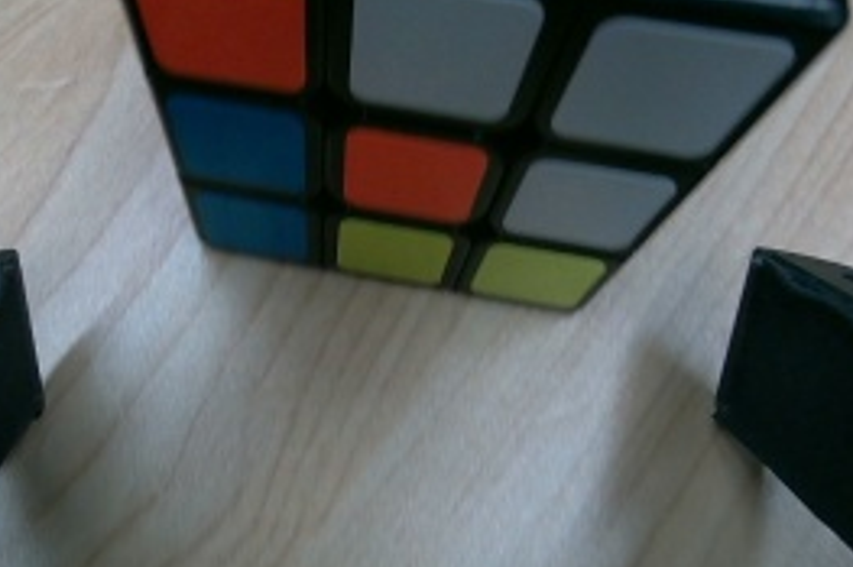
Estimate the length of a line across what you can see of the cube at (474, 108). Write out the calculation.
Real span ≈ 5.5 cm
Edge pixels: (160, 108), (767, 108)
Apparent span = 767 − 160 = 607 px
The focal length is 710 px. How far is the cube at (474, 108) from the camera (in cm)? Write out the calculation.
Depth = focal length × real span ÷ apparent span = 710 × 5.5 ÷ 607 = 6.4 cm
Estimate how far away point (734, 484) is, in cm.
9.2
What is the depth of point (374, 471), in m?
0.093
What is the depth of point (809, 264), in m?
0.076
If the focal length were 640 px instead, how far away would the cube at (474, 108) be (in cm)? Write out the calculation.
Depth = focal length × real span ÷ apparent span = 640 × 5.5 ÷ 607 = 5.8 cm
